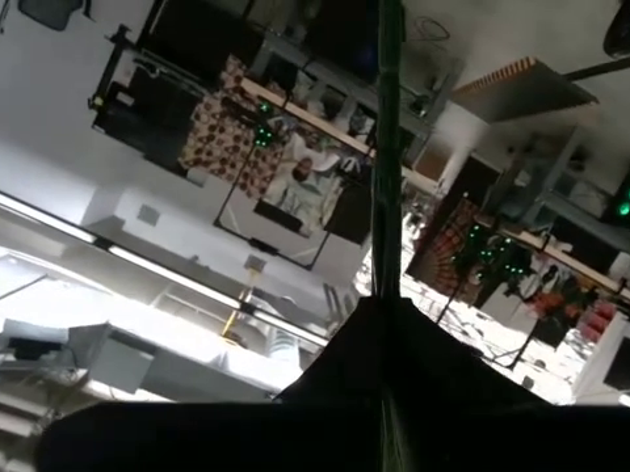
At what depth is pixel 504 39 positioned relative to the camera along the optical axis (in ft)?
7.057

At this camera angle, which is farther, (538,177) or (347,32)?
(538,177)

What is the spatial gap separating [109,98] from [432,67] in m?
2.078

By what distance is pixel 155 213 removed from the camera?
4.137 metres

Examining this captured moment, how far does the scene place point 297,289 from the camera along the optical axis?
434.0 cm

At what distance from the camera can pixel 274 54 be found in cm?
267.5

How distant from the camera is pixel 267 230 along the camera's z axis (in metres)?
4.090

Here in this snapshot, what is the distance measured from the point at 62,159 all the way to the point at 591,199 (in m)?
4.402

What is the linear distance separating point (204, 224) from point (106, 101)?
1.845 m

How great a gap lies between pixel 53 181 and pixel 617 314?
5.046 m

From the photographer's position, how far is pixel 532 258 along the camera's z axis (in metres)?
3.372

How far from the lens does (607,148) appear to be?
2.748m

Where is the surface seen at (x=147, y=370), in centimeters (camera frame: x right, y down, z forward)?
(-105.4, 85.5, 276.8)

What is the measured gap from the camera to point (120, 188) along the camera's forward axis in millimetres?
4065

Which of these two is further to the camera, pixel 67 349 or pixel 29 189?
pixel 29 189

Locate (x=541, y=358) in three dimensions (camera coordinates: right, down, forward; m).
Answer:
(2.159, 1.171, 3.853)

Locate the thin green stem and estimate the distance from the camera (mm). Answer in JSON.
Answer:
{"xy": [386, 156], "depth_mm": 99}

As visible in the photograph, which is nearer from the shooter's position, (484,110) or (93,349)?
(93,349)
